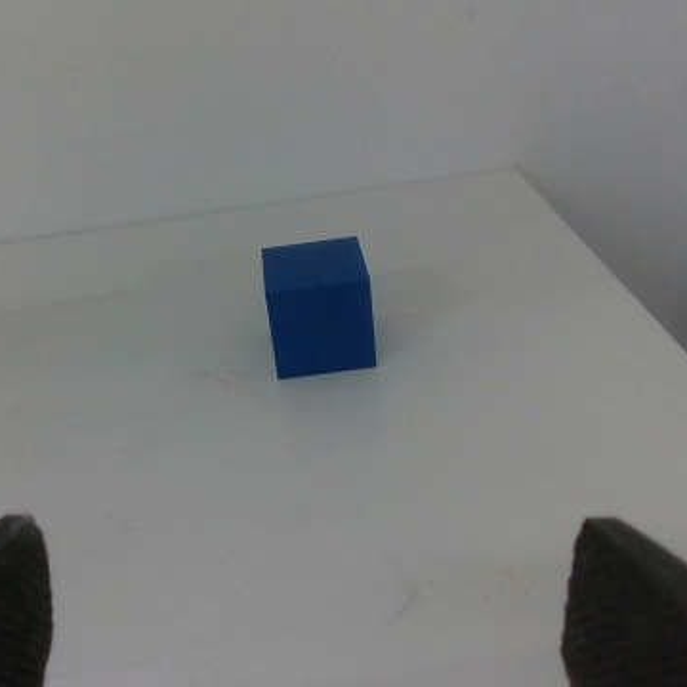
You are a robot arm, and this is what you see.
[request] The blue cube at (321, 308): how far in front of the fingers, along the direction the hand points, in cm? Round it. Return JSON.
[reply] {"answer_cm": 29}
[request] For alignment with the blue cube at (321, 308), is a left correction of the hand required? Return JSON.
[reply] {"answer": false}
